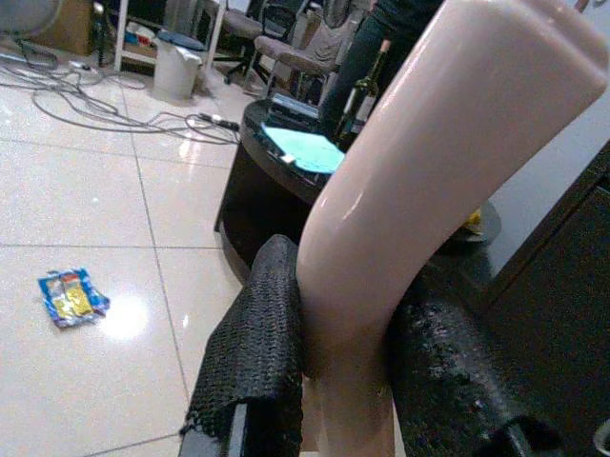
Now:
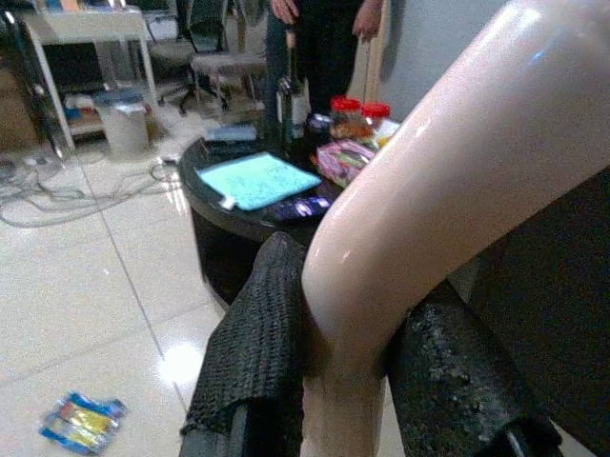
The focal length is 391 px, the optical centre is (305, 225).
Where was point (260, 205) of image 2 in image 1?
[314, 170]
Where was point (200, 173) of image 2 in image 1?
[264, 126]
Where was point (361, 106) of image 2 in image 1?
hidden
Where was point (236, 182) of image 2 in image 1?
[296, 146]
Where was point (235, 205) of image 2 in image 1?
[293, 162]
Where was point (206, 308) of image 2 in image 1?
[209, 252]
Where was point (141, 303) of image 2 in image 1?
[151, 225]
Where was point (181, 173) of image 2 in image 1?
[246, 119]
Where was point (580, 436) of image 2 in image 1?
out of view
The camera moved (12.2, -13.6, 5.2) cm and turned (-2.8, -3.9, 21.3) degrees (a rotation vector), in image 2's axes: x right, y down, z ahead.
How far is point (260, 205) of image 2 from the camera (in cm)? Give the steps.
Match in image 1: (314, 170)
Lens distortion: small
Without the rotation = (314, 170) rotated by (2.8, 3.9, -21.3) degrees = (316, 146)
Disparity in y = 146 - 205 = -59 px
Pixels from centre = 146 - 225 = -79 px
Depth = (focal length · move down - pixels from centre · move ahead) / disparity = (391 · (-13.6) - (-79) · 5.2) / (-59) = (-5317.6 - (-410.8)) / (-59) = -4906.8 / (-59) = 83.2 cm
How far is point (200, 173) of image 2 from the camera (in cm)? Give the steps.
Match in image 1: (264, 126)
Lens distortion: small
Without the rotation = (264, 126) rotated by (2.8, 3.9, -21.3) degrees = (253, 124)
Disparity in x = 253 - 200 = 53 px
Pixels from centre = 253 - 305 = -52 px
Depth = (focal length · move right - pixels from centre · move ahead) / disparity = (391 · 12.2 - (-52) · 5.2) / 53 = (4770.2 - (-270.4)) / 53 = 5040.6 / 53 = 95.1 cm
